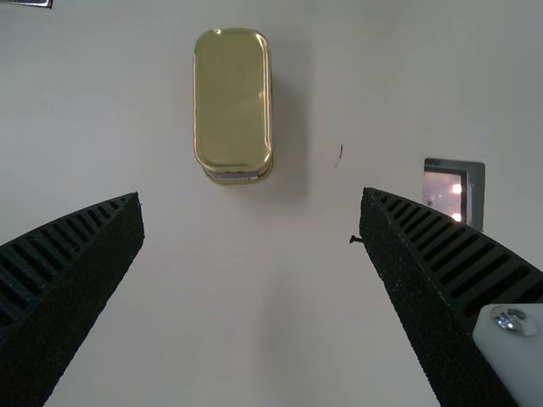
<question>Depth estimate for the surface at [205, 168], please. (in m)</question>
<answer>Roughly 0.219 m.</answer>
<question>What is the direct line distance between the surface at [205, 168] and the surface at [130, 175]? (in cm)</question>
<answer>The distance is about 8.5 cm.</answer>
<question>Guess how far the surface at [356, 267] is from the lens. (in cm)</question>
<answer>Around 27.1 cm.</answer>
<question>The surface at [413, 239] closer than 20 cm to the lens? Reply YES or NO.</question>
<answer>YES</answer>
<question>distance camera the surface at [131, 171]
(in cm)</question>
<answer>The camera is 26.7 cm from the surface at [131, 171].</answer>
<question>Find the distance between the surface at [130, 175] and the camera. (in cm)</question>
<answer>I'd say 26.7 cm.</answer>
